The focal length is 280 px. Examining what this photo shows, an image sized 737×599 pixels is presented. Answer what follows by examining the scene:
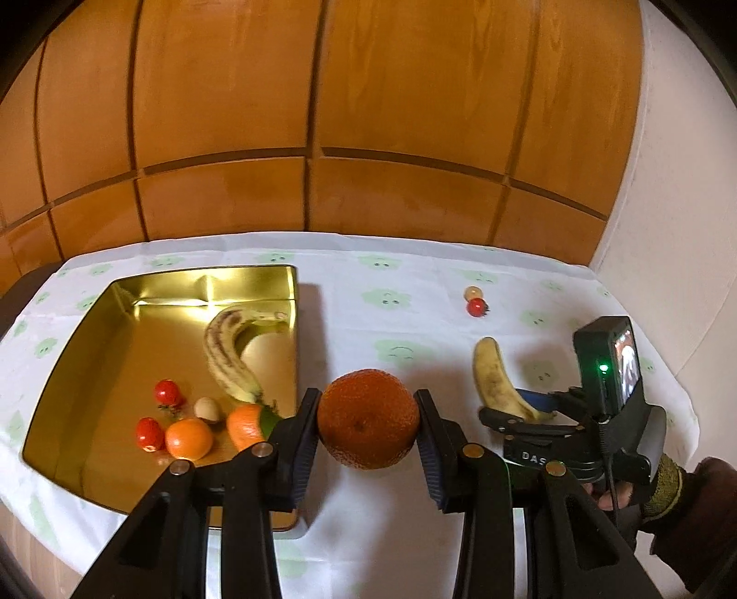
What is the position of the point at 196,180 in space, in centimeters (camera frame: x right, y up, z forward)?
(-32.4, 26.8, 42.0)

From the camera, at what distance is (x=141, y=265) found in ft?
1.260

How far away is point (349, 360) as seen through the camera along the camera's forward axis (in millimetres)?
296

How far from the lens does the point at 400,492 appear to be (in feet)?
0.631

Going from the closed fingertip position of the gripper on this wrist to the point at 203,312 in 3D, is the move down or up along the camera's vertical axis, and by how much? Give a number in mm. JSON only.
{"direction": "up", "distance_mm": 46}

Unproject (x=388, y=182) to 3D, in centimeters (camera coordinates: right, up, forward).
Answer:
(4.0, 25.4, 47.7)

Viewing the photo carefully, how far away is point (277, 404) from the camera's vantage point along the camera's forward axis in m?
0.240

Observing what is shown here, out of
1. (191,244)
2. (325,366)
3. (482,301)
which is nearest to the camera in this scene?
(325,366)

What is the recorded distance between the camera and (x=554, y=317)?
410 mm

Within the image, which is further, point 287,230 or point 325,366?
point 287,230

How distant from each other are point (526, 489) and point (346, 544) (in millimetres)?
156

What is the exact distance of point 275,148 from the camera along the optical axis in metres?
0.414

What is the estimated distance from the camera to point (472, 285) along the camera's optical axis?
0.444 meters

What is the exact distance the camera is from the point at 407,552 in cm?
15.2

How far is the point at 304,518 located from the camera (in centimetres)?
16.6

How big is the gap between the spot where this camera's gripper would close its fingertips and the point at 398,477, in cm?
12.0

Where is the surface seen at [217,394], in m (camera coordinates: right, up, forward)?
(-0.142, -0.070, 0.237)

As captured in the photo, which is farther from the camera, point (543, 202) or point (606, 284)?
point (606, 284)

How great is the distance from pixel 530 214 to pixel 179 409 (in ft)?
2.324

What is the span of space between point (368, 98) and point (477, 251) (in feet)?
1.204

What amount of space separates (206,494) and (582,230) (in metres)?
0.842

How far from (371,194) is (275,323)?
31.6 centimetres

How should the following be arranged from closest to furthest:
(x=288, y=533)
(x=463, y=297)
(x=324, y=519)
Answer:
1. (x=288, y=533)
2. (x=324, y=519)
3. (x=463, y=297)

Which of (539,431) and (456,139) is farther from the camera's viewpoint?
(456,139)

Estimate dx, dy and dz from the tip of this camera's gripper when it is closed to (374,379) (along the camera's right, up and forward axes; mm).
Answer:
(3, 13, -27)

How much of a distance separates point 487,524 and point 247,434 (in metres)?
0.171

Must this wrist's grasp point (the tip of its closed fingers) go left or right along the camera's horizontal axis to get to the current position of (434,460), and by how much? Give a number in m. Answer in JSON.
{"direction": "right", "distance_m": 0.022}
